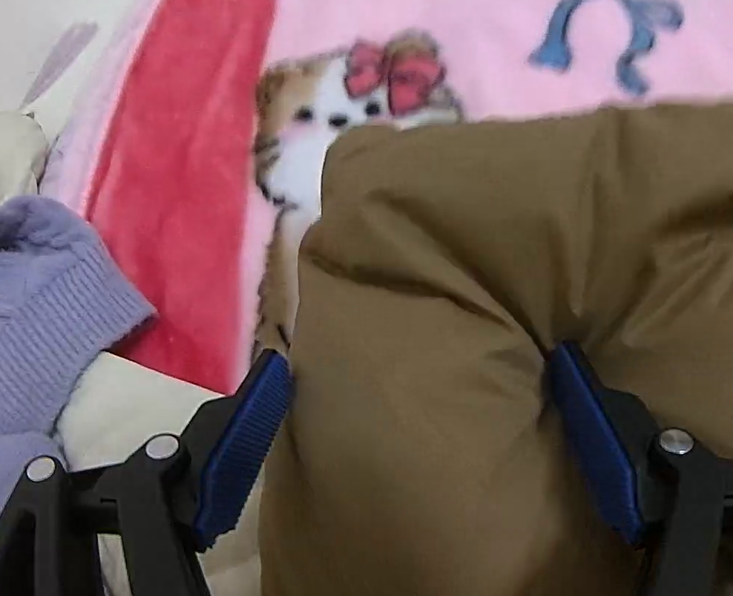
i need the depth for the spot at pixel (709, 326) -> 0.10 m
Determine the distance from the spot at pixel (68, 365) to the spot at pixel (421, 107). -> 0.24 m
Tell me the distance from the viewpoint to the spot at pixel (360, 254). -> 0.13 m
